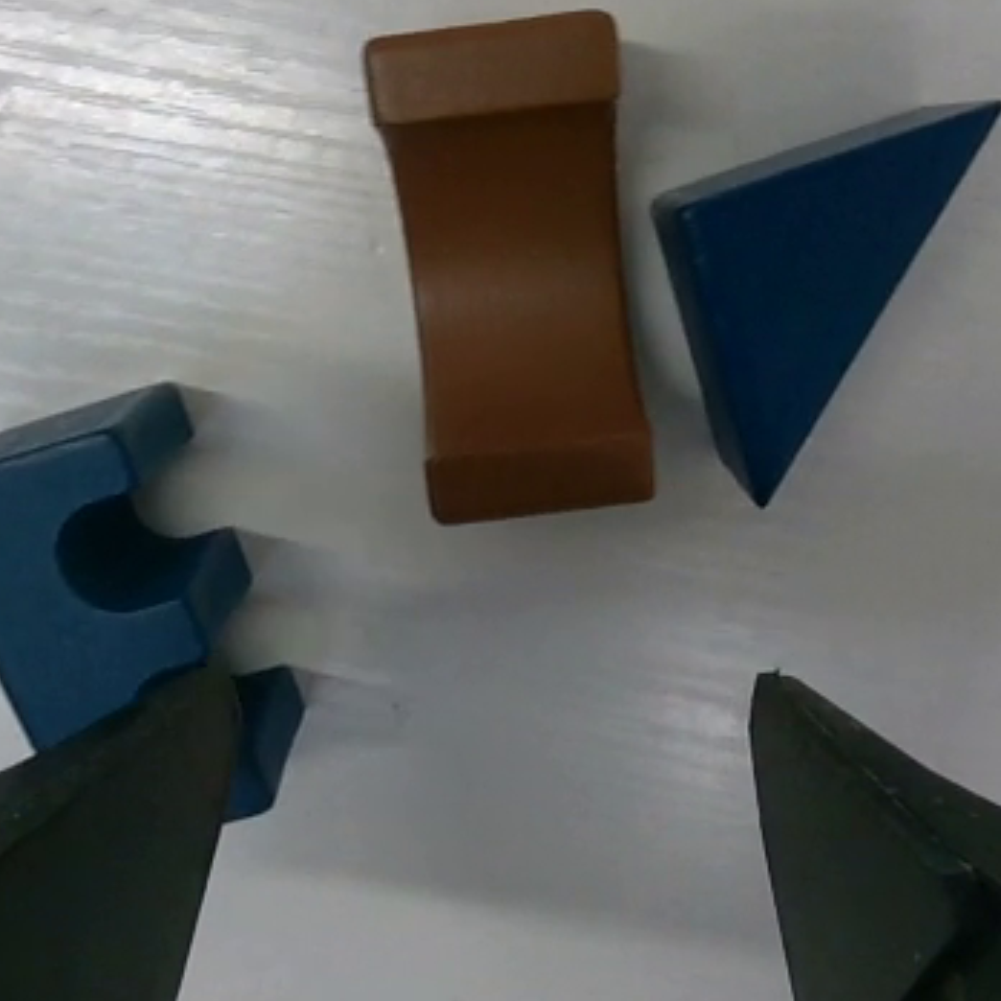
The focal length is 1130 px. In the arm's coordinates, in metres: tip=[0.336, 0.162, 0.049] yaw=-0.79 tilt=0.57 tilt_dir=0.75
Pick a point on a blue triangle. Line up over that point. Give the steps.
Blue triangle: at (789, 248)
Going straight down, the gripper lands at: (493, 610)
Gap right in the image ≈ 0.037 m
Gap up in the image ≈ 0.057 m
Image right, in the arm's axes = (cos(yaw), sin(yaw)) = (cos(-0.79), sin(-0.79)) = (0.704, -0.710)
Image up, in the arm's axes = (-sin(yaw), cos(yaw)) = (0.710, 0.704)
Move = gap right × image right + gap up × image up = 0.037 × (0.704, -0.710) + 0.057 × (0.710, 0.704) = (0.067, 0.014) m
Goal = tip + move = (0.336, 0.162) + (0.067, 0.014) = (0.403, 0.176) m
Distance to move = √(0.067² + 0.014²) = 0.068 m
Already lined up (within 0.02 m)? 0.068 ≥ 0.02, so no
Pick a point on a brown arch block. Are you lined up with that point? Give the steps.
Brown arch block: at (496, 116)
Going straight down, the gripper lands at: (493, 610)
Gap right in the image ≈ 0.002 m
Gap up in the image ≈ 0.073 m
Image right, in the arm's axes = (cos(yaw), sin(yaw)) = (cos(-0.79), sin(-0.79)) = (0.704, -0.710)
Image up, in the arm's axes = (-sin(yaw), cos(yaw)) = (0.710, 0.704)
Move = gap right × image right + gap up × image up = 0.002 × (0.704, -0.710) + 0.073 × (0.710, 0.704) = (0.053, 0.050) m
Goal = tip + move = (0.336, 0.162) + (0.053, 0.050) = (0.389, 0.212) m
Distance to move = √(0.053² + 0.050²) = 0.073 m
Lined up (within 0.02 m)? 0.073 ≥ 0.02, so no
